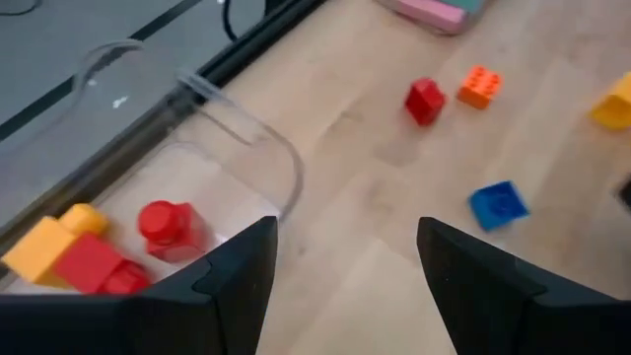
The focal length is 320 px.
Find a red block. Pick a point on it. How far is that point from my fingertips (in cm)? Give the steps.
Where the fingertips would meet: pixel (347, 236), depth ≈ 11.0 cm
Red block: pixel (426, 98), depth ≈ 28.6 cm
Forward = object depth − fingertip depth = 28.6 − 11.0 = 17.6 cm
Right of the fingertips ≈ 8.7 cm
Down from the fingertips ≈ -9.3 cm
Distance = √(forward² + right² + down²) = √(17.6² + 8.7² + (-9.3)²) = 21.7 cm
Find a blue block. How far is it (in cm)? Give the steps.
Position in the image: (498, 207)
Opposite edges: (474, 214), (519, 195)
Size in pixels = √((519 − 474)² + (214 − 195)²) = 49 px
True size ≈ 3.8 cm
Depth = focal length × true size ÷ size in pixels = 320 × 3.8 ÷ 49 = 24.8 cm
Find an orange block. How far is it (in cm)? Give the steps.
Position in the image: (483, 83)
Opposite edges: (471, 106), (488, 71)
Size in pixels = √((488 − 471)² + (106 − 71)²) = 39 px
True size ≈ 3.7 cm
Depth = focal length × true size ÷ size in pixels = 320 × 3.7 ÷ 39 = 30.4 cm
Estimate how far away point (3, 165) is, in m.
0.269
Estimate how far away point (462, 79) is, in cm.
33.6
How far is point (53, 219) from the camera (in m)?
0.230
